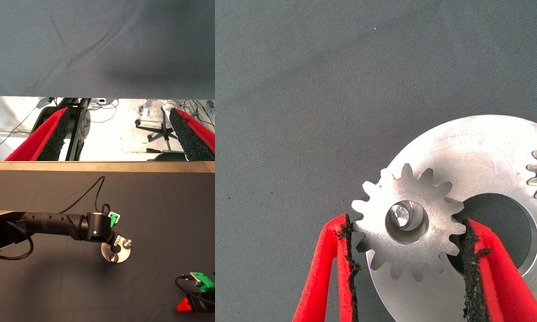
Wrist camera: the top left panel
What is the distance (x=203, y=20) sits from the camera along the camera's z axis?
0.371 ft

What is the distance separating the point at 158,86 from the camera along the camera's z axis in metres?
0.161

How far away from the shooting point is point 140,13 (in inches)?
4.46

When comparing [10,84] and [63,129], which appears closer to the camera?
[63,129]

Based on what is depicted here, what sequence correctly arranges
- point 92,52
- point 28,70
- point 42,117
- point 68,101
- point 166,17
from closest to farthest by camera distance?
1. point 166,17
2. point 92,52
3. point 28,70
4. point 42,117
5. point 68,101

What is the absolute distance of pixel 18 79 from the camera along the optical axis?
172 mm

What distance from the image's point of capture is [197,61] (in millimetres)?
137

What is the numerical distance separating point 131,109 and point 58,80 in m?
1.362

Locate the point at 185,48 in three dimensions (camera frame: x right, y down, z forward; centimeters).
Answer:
(7.7, -3.5, 13.0)

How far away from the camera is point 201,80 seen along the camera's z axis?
15.1 cm

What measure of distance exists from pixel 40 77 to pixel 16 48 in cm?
4.3

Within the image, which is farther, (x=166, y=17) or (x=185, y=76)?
(x=185, y=76)

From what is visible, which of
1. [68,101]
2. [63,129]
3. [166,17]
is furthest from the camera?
[68,101]

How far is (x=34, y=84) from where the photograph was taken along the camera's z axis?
17.4 cm

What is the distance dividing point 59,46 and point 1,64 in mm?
84

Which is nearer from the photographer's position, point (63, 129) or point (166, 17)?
point (63, 129)

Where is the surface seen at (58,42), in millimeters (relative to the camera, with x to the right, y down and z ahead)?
(-52, -42, 136)

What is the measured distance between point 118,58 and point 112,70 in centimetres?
1.7

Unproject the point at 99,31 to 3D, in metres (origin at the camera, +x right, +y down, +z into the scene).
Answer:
(-0.009, -0.051, 0.125)

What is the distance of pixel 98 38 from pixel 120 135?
6.025 feet

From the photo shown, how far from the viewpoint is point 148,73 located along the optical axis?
0.151 metres

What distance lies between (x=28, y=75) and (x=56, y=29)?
0.078 m

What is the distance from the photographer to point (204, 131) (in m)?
0.069
